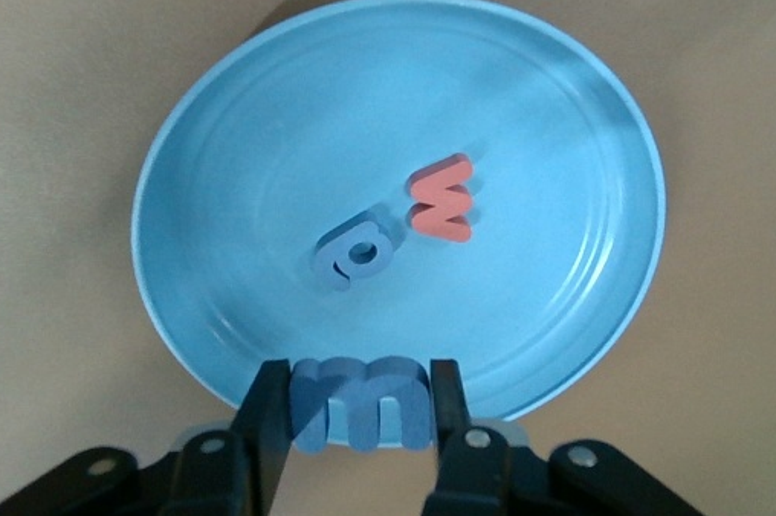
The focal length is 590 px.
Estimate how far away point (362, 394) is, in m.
0.143
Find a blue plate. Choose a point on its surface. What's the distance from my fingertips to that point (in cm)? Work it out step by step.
Where the fingertips would meet: at (360, 387), depth ≈ 16.4 cm
Blue plate: at (306, 132), depth ≈ 21.7 cm
Forward = object depth - fingertip depth = 21.7 - 16.4 = 5.3 cm
Right of the fingertips ≈ -2.3 cm
Down from the fingertips ≈ -7.4 cm
Total distance = √(forward² + right² + down²) = √(5.3² + (-2.3)² + (-7.4)²) = 9.4 cm
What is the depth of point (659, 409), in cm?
30.5
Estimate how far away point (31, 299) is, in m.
0.241
